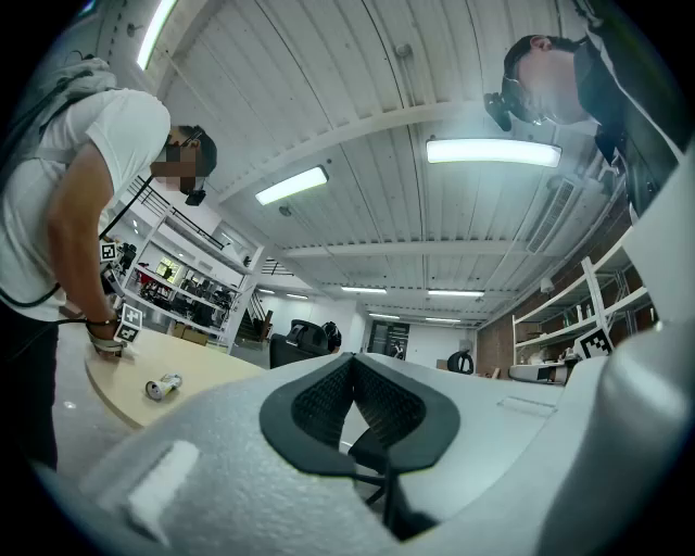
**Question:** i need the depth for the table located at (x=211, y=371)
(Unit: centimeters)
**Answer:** The table located at (x=211, y=371) sits about 56 centimeters away.

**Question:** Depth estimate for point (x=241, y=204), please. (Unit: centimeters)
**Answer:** Roughly 261 centimeters from the viewpoint.

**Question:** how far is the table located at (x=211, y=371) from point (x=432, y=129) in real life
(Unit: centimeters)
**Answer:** Around 232 centimeters.

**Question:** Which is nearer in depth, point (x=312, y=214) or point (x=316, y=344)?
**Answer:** Point (x=316, y=344) is nearer the lens.

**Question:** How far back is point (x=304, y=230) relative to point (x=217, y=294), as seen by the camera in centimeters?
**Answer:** Roughly 73 centimeters farther from the camera.

